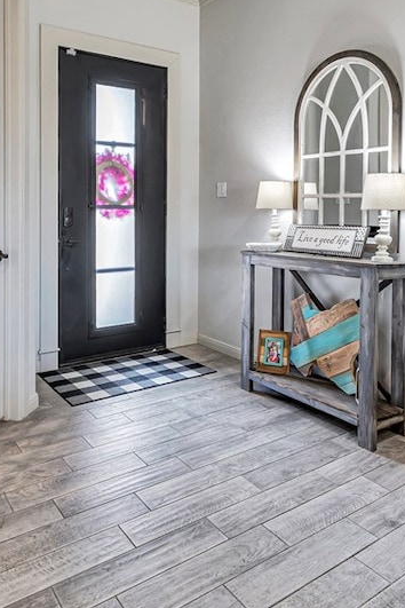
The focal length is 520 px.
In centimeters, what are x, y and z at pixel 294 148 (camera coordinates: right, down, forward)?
(59, -100, 320)

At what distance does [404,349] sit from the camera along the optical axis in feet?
8.71

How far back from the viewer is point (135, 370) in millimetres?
3667

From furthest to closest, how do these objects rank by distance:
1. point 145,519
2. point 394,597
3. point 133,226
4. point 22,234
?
point 133,226
point 22,234
point 145,519
point 394,597

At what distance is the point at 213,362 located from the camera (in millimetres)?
3861

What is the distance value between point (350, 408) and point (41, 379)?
6.36 feet

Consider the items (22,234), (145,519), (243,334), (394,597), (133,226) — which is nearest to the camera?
(394,597)

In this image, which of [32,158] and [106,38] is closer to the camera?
[32,158]

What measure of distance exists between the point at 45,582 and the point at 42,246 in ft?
7.19

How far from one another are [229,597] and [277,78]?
2860 mm

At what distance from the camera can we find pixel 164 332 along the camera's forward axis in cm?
416

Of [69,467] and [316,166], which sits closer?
[69,467]

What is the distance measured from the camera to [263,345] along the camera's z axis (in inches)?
128

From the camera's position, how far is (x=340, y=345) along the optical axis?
288 centimetres

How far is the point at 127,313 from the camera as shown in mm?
3972

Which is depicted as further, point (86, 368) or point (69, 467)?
point (86, 368)

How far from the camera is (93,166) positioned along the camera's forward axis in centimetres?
358

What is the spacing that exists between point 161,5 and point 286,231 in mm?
2088

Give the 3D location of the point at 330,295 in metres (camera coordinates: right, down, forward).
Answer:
(0.76, -0.06, 3.12)

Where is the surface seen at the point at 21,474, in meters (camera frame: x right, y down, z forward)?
(-0.76, 0.69, 2.35)

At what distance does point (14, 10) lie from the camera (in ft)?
8.12

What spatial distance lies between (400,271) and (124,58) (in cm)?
246

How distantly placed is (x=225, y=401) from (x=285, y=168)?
4.92 feet
